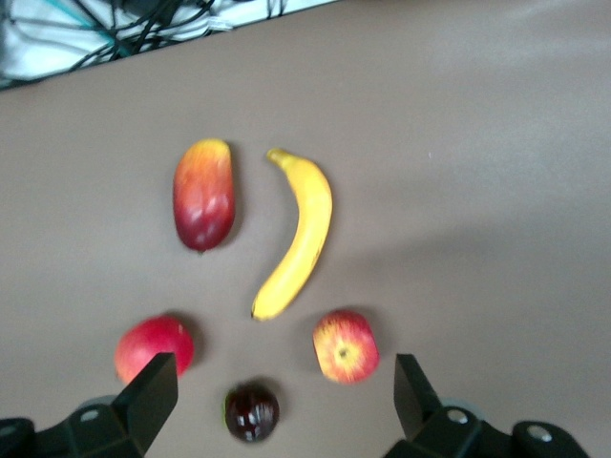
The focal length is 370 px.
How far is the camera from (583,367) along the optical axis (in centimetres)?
42.1

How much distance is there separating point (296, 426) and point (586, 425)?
336 mm

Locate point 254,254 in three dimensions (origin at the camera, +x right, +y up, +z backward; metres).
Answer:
(-0.063, -0.025, -0.432)

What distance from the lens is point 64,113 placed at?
0.434 metres

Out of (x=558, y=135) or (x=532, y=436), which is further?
(x=558, y=135)

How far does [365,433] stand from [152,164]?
40.5cm

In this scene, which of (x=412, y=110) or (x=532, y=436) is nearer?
(x=532, y=436)

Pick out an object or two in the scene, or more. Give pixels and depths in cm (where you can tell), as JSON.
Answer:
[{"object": "dark round fruit", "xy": [251, 411], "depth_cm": 39.2}, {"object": "apple", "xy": [345, 344], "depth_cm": 36.9}, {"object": "plain red fruit", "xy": [153, 348]}, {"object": "banana", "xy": [300, 234], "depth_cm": 39.3}, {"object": "red-yellow mango", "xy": [203, 193], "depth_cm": 37.9}]

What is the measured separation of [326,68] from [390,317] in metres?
0.294

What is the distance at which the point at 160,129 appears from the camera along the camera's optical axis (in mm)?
429

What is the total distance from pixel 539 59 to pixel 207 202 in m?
0.394

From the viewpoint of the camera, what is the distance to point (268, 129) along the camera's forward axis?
1.390 ft

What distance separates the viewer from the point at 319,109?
0.420 m

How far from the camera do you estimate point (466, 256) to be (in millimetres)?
420

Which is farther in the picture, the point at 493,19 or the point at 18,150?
the point at 18,150

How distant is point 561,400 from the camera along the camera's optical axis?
0.424 meters

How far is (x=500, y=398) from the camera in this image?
42.7cm

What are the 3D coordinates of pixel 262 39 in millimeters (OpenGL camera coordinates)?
(-53, 221, -419)
